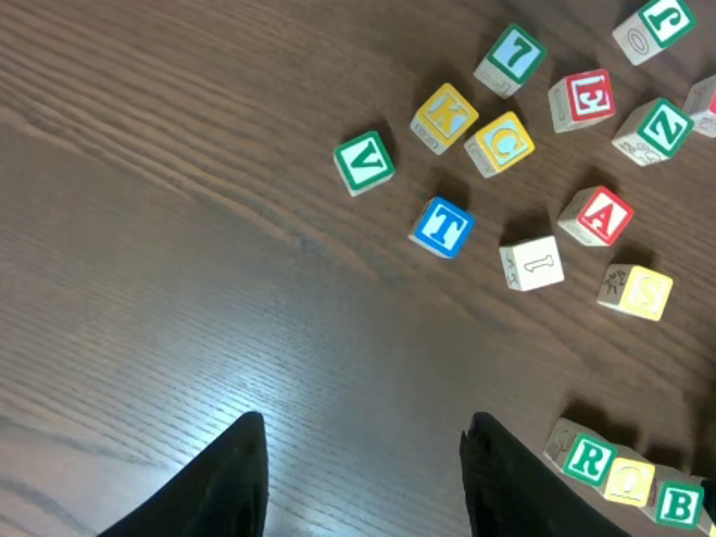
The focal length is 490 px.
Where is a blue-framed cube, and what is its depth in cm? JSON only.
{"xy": [445, 223], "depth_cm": 30.8}
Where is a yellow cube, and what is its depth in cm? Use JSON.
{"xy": [498, 146], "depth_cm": 30.8}
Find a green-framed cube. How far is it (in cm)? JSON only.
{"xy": [363, 158], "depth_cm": 30.5}
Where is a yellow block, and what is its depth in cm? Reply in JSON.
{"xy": [645, 299], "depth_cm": 31.6}
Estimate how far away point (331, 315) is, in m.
0.339
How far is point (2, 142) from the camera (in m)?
0.324
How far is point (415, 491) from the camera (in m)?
0.347
